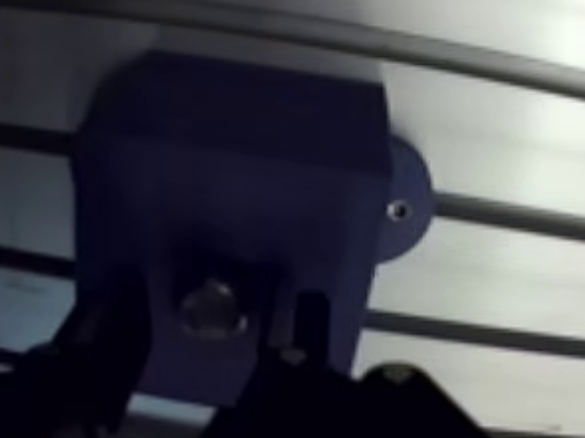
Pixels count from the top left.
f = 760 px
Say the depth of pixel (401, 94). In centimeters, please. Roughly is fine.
23 centimeters

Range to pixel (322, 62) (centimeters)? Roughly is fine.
23 centimeters

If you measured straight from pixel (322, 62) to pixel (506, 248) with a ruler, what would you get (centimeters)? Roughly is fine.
9 centimeters

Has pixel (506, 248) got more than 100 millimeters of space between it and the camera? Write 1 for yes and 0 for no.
1

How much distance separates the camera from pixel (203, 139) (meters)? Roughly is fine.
0.18 meters

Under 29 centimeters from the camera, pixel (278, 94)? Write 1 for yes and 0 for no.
1

